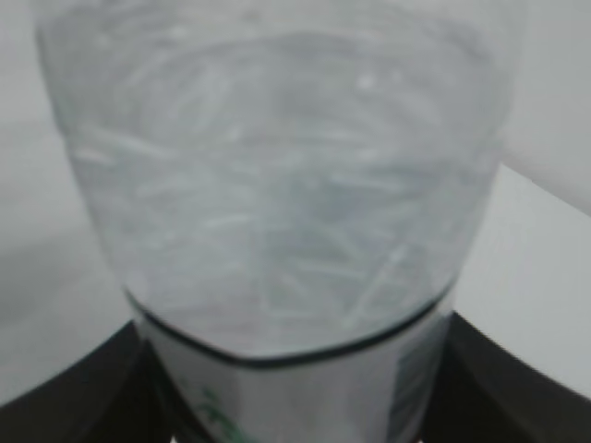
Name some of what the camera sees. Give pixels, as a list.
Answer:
- bottle (278, 204)

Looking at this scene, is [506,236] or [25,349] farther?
[506,236]

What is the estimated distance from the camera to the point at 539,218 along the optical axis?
1.382 ft

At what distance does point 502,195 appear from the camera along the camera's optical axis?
0.441 meters

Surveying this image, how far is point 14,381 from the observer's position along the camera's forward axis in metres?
0.226

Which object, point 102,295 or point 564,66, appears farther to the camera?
point 564,66

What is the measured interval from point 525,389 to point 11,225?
324 mm

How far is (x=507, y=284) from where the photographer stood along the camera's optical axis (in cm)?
34.5

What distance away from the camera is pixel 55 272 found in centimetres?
28.1

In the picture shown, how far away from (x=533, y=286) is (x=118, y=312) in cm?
29.5

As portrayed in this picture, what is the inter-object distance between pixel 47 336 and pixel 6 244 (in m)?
0.080

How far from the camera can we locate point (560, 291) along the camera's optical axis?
1.145 ft

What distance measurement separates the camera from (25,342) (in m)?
0.243

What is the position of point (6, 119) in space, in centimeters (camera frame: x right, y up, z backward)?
(-24.3, 7.1, -38.1)

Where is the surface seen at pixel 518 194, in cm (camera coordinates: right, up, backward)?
(21.6, 1.0, -44.8)

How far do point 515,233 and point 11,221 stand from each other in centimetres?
39.2

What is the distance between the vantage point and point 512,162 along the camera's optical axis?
0.479 m

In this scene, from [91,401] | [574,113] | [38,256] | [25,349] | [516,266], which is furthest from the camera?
[574,113]
